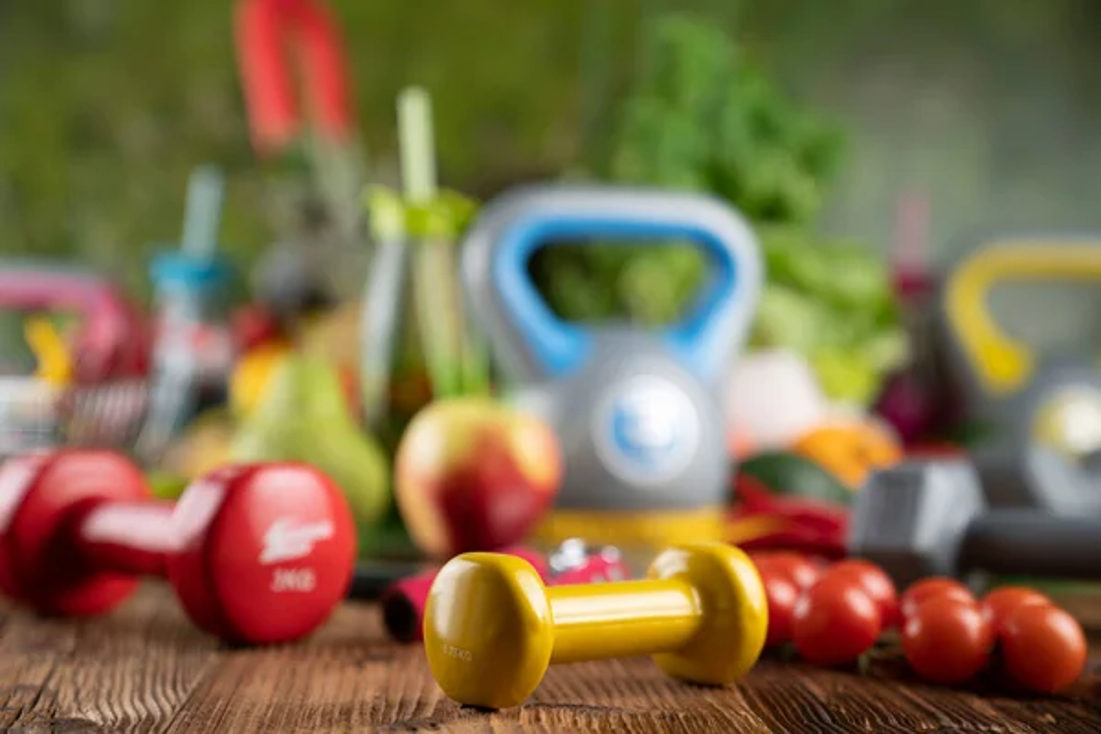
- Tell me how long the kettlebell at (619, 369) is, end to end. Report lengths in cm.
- It's about 21.4 centimeters long.
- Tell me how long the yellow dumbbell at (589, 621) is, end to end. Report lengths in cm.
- It's about 12.6 centimeters long.
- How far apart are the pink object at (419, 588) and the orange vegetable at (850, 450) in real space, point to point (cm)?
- Approximately 55.9 centimeters.
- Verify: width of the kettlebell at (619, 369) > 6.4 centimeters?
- Yes
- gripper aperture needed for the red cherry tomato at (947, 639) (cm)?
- Just about 3.5 centimeters.
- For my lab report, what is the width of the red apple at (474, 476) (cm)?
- It measures about 8.7 centimeters.
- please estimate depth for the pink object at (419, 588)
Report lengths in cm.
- Maybe 88.2 centimeters.
